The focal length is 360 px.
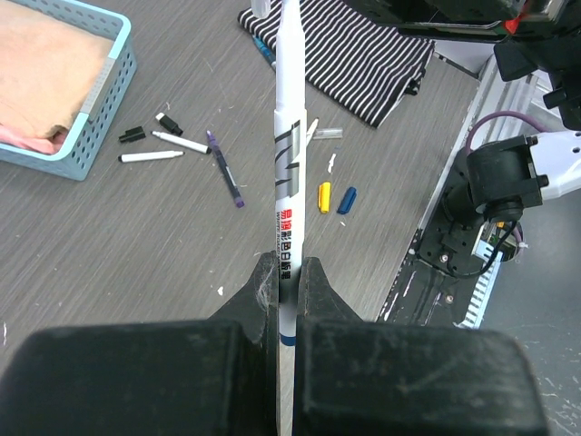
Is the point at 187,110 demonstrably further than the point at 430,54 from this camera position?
No

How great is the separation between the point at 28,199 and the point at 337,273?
1.313 feet

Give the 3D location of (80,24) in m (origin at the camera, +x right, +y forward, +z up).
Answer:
(-0.274, 0.458, 0.254)

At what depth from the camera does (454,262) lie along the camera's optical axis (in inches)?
19.06

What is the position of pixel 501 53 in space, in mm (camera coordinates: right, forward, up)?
(132, 220, 104)

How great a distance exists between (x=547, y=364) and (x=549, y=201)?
24.3cm

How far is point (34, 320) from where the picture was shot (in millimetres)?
400

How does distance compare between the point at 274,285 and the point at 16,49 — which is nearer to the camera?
the point at 274,285

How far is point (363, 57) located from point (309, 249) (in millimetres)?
323

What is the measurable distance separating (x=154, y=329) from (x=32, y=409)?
0.01 meters

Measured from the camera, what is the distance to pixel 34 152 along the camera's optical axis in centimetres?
38.0

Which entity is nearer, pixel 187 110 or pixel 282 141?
pixel 282 141

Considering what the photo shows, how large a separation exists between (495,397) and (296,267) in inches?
3.84

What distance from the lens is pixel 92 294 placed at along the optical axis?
0.42 meters

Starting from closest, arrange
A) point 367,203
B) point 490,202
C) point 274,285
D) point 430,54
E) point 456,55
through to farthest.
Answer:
point 274,285 → point 490,202 → point 367,203 → point 430,54 → point 456,55

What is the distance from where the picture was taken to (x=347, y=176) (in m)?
0.51

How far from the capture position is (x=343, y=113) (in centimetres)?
54.0

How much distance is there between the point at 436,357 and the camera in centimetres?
3.5

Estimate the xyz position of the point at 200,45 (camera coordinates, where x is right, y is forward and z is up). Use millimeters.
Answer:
(-139, 540, 266)

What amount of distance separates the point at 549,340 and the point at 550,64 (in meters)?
0.43

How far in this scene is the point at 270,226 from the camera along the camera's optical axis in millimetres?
472

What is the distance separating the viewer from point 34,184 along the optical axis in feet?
1.46

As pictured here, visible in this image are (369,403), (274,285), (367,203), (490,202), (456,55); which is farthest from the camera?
(456,55)
